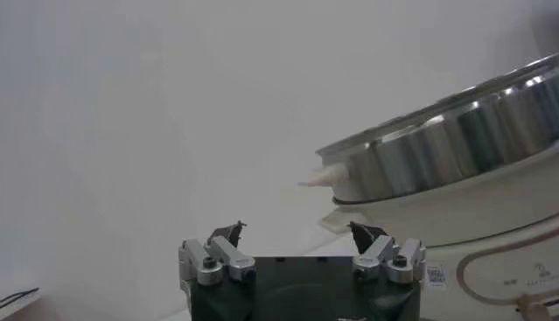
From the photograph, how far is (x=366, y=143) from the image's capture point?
0.983 feet

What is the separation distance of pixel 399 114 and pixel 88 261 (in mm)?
818

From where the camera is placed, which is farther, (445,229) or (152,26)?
(152,26)

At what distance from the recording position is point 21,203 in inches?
23.15

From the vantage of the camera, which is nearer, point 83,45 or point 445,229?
point 445,229

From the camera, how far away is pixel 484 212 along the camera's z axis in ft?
0.85

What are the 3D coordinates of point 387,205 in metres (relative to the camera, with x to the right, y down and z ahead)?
(0.112, 0.047, 0.299)

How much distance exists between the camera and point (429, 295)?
302mm

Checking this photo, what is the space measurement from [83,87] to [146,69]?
133 mm

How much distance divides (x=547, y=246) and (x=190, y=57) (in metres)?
0.68

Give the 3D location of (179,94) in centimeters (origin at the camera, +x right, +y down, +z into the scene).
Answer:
(-22.6, -15.0, 65.3)

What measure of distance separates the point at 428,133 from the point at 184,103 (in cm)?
53.8

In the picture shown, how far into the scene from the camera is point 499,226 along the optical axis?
260 mm

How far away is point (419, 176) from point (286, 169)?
1.460 ft

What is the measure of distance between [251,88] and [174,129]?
0.20 metres

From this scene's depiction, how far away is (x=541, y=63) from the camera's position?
0.804 ft

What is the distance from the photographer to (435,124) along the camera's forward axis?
0.26m

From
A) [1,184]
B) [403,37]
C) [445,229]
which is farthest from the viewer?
[403,37]

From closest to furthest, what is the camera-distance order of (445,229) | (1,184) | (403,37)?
(445,229) < (1,184) < (403,37)

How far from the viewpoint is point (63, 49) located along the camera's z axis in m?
0.60

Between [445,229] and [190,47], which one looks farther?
[190,47]

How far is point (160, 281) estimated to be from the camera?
64.6 cm

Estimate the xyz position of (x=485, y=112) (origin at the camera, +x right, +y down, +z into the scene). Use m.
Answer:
(0.180, -0.042, 0.248)
